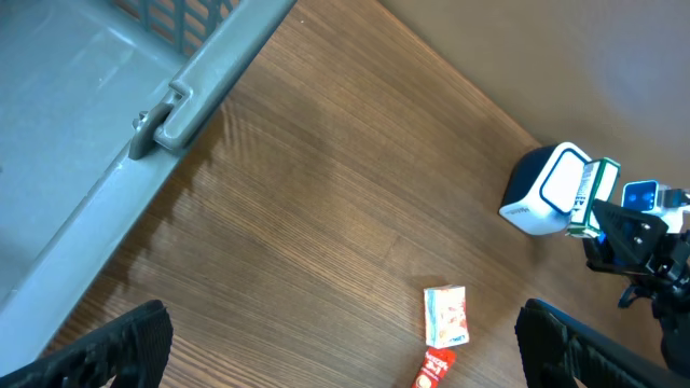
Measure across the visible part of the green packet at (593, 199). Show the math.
Actual span ≈ 10.8 cm
Endpoints: (583, 238), (605, 158)
Span in the image = √((605 − 583)² + (238 − 158)²) = 83 px
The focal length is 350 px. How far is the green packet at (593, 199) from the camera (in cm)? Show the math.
Depth = focal length × actual span / span in the image = 350 × 10.8 / 83 = 45.5 cm
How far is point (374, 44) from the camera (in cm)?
49.3
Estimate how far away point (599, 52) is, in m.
0.42
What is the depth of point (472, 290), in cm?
49.5
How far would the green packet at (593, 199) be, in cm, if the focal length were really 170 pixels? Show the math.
Depth = focal length × actual span / span in the image = 170 × 10.8 / 83 = 22.1 cm
